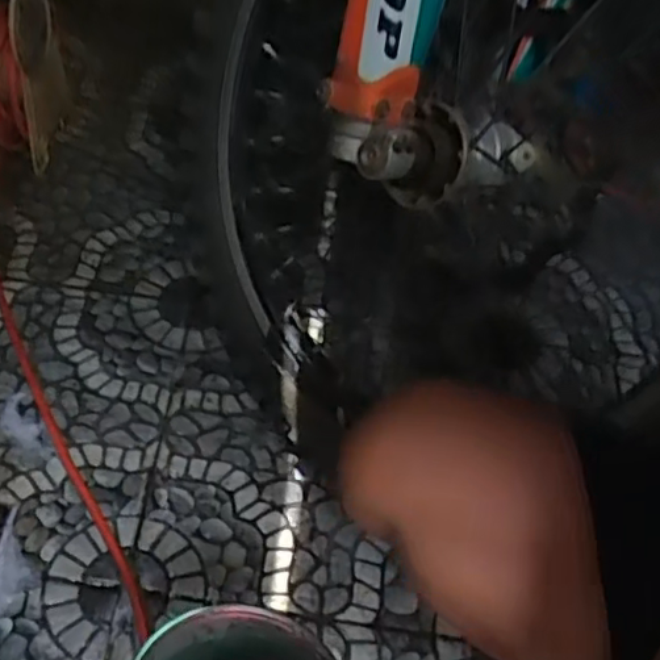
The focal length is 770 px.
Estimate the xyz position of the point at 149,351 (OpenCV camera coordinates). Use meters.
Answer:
(-0.229, 0.027, 0.952)

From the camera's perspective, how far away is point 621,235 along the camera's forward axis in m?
1.09

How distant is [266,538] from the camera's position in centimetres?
80.3

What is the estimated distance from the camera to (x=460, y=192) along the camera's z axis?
2.290ft

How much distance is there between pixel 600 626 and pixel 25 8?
3.300 ft

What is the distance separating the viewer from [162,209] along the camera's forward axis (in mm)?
1128

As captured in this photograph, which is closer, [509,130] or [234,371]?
[509,130]

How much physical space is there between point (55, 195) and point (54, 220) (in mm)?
65

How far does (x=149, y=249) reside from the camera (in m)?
1.08

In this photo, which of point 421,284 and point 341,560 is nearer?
point 341,560

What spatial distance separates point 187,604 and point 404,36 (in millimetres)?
548

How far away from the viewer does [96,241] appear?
1.07 meters

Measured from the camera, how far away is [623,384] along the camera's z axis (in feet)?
3.21

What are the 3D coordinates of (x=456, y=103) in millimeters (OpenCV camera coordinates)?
(105, -192, 714)

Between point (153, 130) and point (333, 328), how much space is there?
0.47 metres

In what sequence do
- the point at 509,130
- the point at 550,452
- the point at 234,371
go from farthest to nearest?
1. the point at 234,371
2. the point at 509,130
3. the point at 550,452

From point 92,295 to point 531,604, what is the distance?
0.72 metres

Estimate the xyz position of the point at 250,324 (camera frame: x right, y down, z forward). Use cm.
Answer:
(-9.3, -0.5, 88.6)

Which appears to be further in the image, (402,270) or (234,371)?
(402,270)

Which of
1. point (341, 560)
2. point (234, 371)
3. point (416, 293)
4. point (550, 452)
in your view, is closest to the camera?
point (550, 452)

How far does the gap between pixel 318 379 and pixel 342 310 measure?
0.681 feet

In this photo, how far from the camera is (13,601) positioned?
0.71 metres

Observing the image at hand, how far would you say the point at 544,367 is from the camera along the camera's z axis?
976 mm
